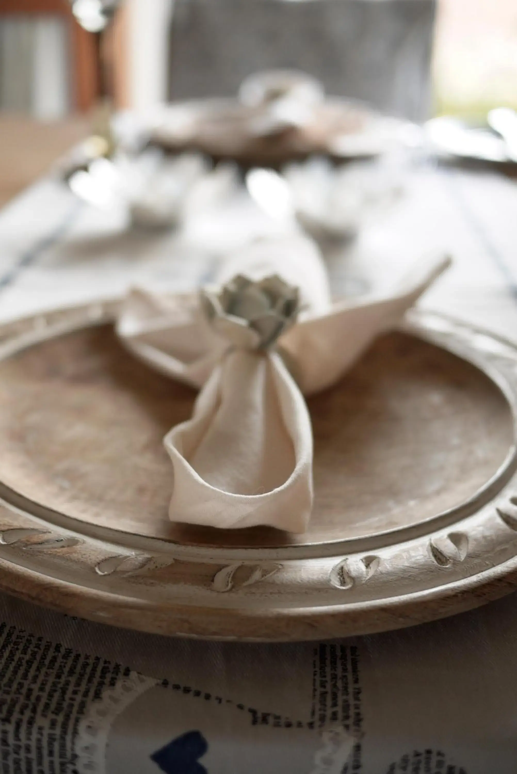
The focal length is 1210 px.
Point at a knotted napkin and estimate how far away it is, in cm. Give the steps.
Location: (256, 375)
Opposite edges: (193, 523), (312, 242)
Apparent size = sqrt((312 - 193)^2 + (523 - 242)^2) = 305 px
Physical size: about 17.0 cm
Depth = focal length * physical size / apparent size = 1210 * 17.0 / 305 = 67.4 cm
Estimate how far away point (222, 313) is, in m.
0.676
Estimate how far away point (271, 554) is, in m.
0.560
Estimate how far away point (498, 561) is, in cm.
54.8
